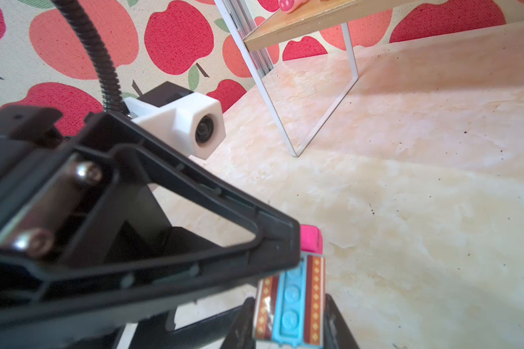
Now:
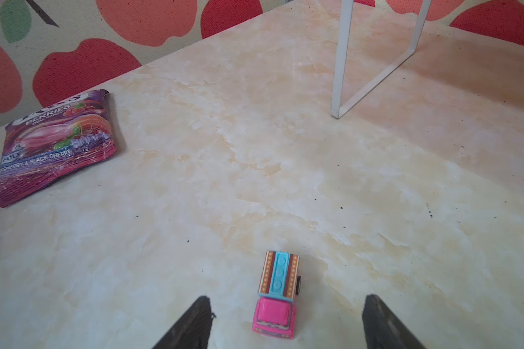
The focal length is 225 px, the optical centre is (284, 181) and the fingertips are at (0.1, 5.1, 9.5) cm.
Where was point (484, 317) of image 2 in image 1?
[421, 291]
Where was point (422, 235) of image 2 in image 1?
[365, 233]
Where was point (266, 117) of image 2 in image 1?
[245, 175]
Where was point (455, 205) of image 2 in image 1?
[394, 196]
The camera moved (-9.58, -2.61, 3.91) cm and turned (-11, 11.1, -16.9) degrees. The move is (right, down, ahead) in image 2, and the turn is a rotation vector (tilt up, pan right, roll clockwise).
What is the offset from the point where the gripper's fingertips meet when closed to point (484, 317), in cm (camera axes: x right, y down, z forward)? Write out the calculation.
Match in image 1: (421, 291)
Lens distortion: small
Without the rotation = (421, 291) rotated by (11, -11.1, 16.9) degrees = (334, 259)
Shift in x = 334 - 484 = -150 px
Pixels from centre = 334 - 284 = 50 px
Depth = (focal length * move right - pixels from centre * move ahead) / shift = (225 * (-9.58) - 50 * 3.91) / (-150) = (-2155.5 - 195.5) / (-150) = -2351 / (-150) = 15.7 cm
Right of the camera ~ 14.0 cm
Down from the camera ~ 8.9 cm
Offset = (right, down, depth) - fingertips = (14.0, 8.9, 15.7) - (0.1, 5.1, 9.5) = (13.9, 3.8, 6.2) cm
Is that point where the fingertips would close? no
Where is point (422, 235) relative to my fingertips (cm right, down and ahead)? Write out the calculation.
Match in image 1: (365, 233)
Lens distortion: small
Without the rotation = (365, 233) rotated by (11, -11.1, 16.9) degrees = (306, 202)
Shift in x = 306 - 422 = -116 px
Pixels from centre = 306 - 284 = 22 px
Depth = (focal length * move right - pixels from centre * move ahead) / shift = (225 * (-9.58) - 22 * 3.91) / (-116) = (-2155.5 - 86.02) / (-116) = -2241.52 / (-116) = 19.3 cm
Right of the camera ~ 11.8 cm
Down from the camera ~ 4.4 cm
Offset = (right, down, depth) - fingertips = (11.8, 4.4, 19.3) - (0.1, 5.1, 9.5) = (11.7, -0.7, 9.8) cm
Is that point where the fingertips would close? no
